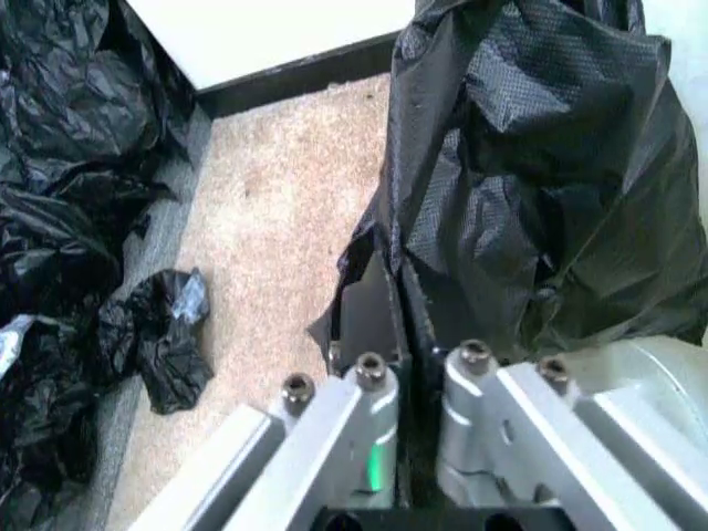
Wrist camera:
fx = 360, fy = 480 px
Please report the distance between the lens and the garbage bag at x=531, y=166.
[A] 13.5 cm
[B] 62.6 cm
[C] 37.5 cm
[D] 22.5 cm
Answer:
[A]
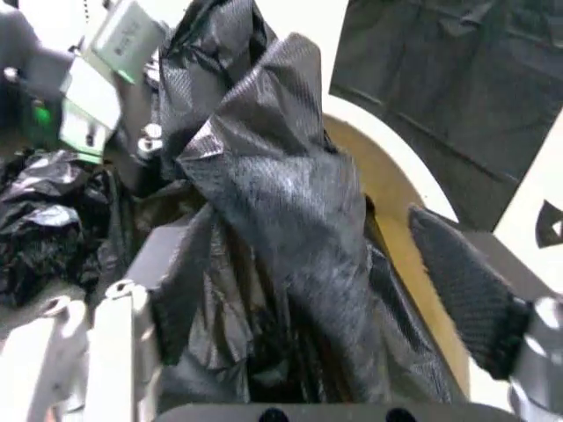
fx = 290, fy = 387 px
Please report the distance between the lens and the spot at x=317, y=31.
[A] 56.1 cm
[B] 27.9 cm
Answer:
[A]
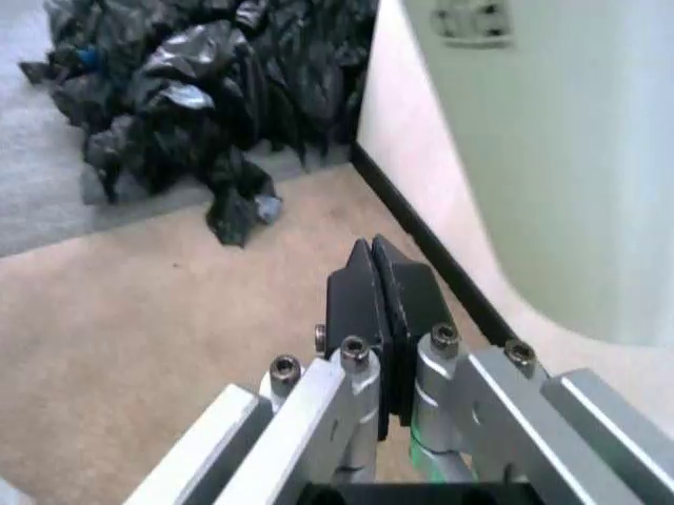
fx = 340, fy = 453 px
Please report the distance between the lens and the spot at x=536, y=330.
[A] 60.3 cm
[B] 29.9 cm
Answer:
[A]
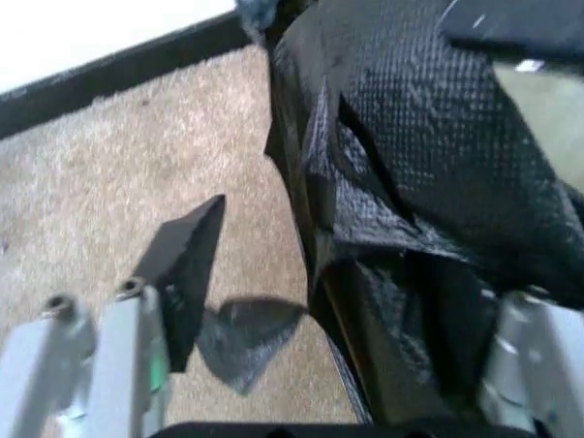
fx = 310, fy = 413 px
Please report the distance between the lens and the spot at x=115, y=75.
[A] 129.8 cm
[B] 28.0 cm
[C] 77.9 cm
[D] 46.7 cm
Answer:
[D]
